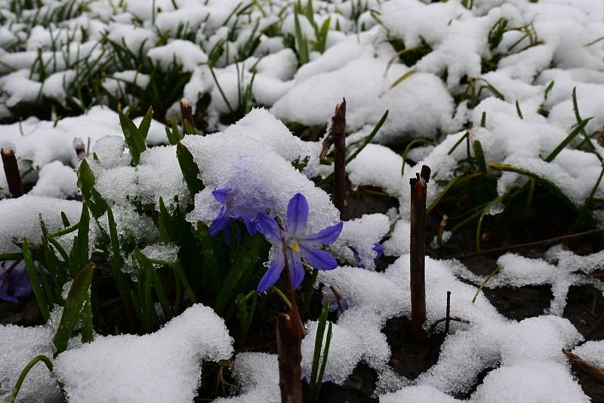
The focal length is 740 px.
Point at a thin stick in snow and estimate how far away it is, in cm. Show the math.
Location: (418, 254)
Opposite edges: (418, 345), (421, 167)
Apparent size = √((421 - 418)² + (345 - 167)²) = 178 px
Real size ≈ 8.3 cm
Depth = focal length · real size / apparent size = 740 · 8.3 / 178 = 34.5 cm
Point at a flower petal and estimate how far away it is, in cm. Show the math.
Location: (324, 235)
Opposite edges: (300, 240), (341, 229)
Apparent size = √((341 - 300)² + (240 - 229)²) = 42 px
Real size ≈ 1.8 cm
Depth = focal length · real size / apparent size = 740 · 1.8 / 42 = 31.7 cm
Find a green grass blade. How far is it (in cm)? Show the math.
Location: (73, 307)
Opposite edges: (55, 355), (90, 263)
Apparent size = √((90 - 55)² + (355 - 263)²) = 98 px
Real size ≈ 4.1 cm
Depth = focal length · real size / apparent size = 740 · 4.1 / 98 = 31.0 cm
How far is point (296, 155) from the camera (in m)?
0.376
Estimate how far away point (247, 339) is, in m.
0.377
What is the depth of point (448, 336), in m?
0.379
